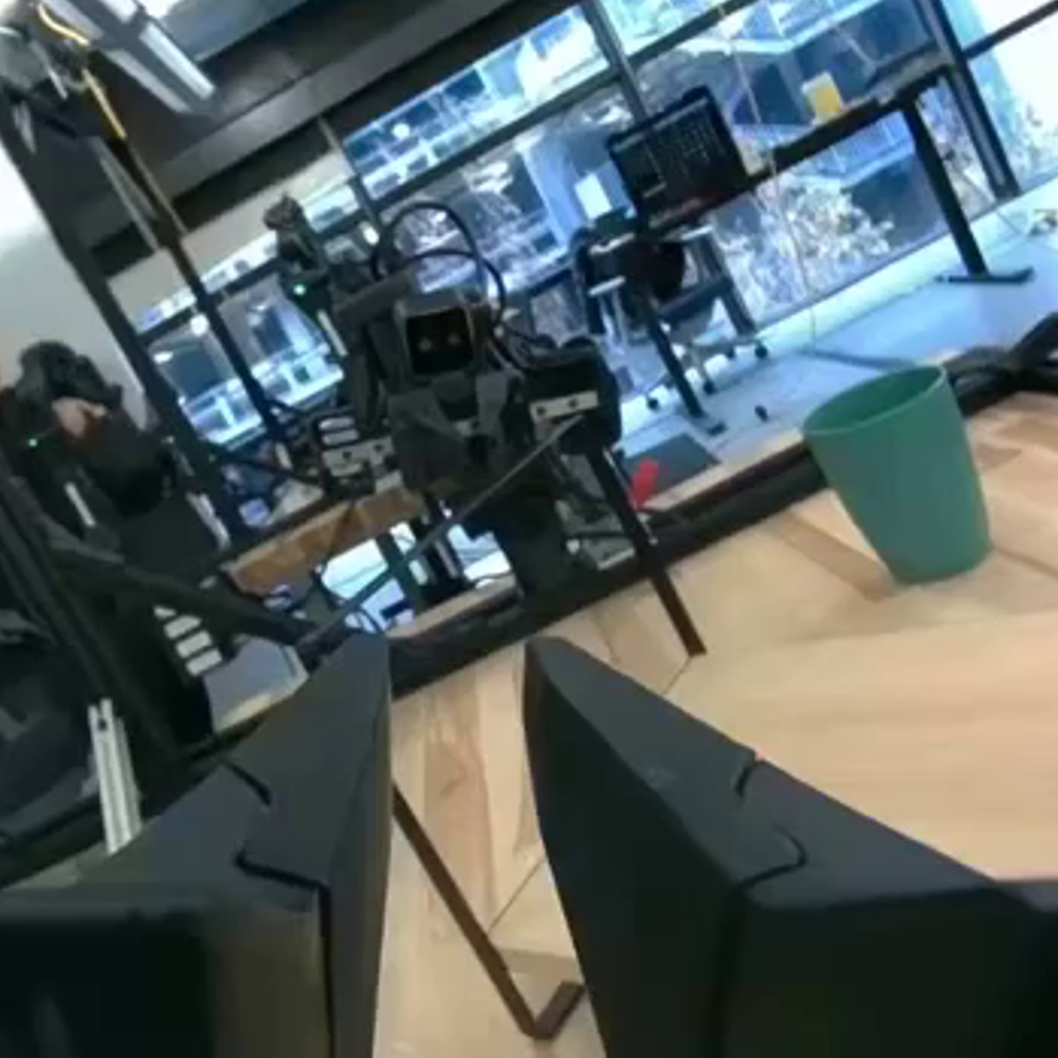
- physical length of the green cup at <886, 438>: 11.5 centimeters
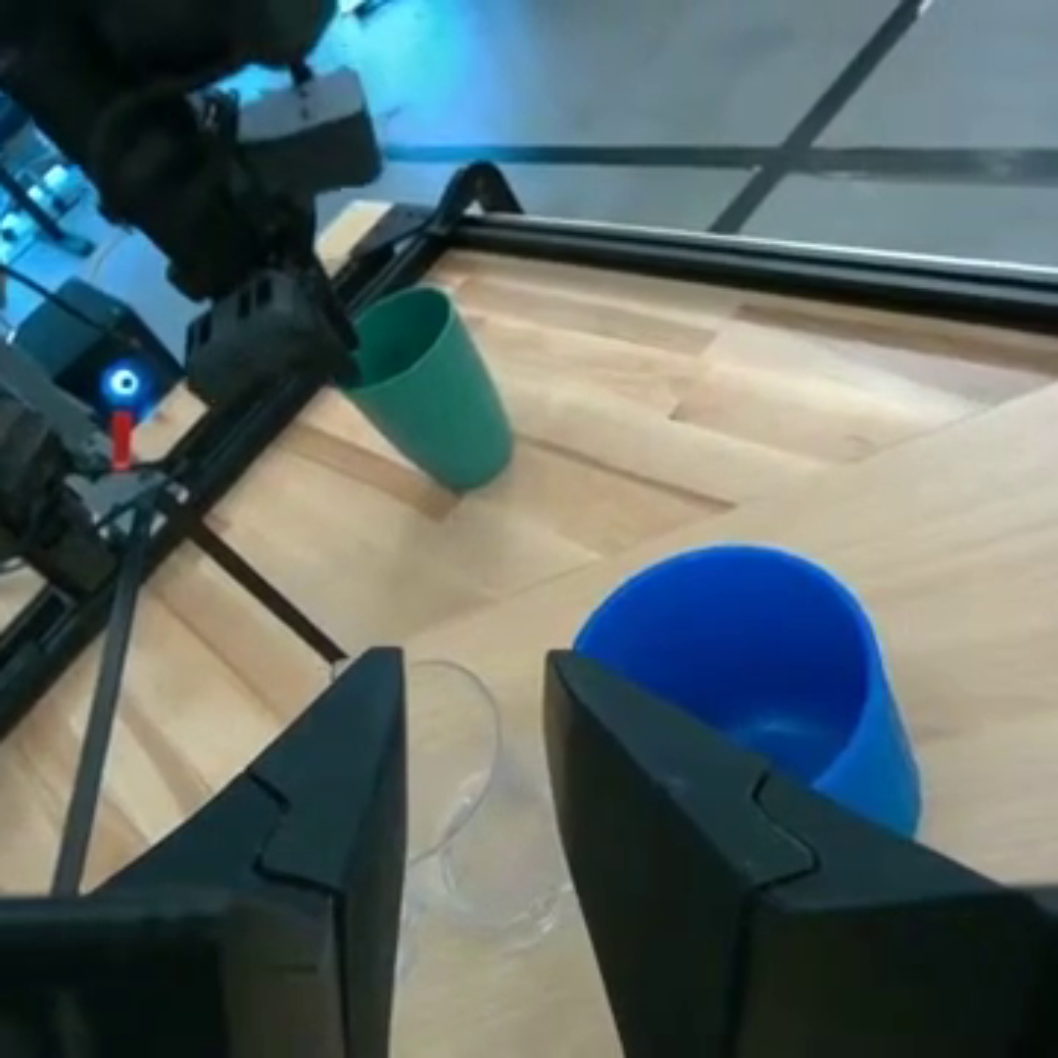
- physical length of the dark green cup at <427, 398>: 11.8 centimeters
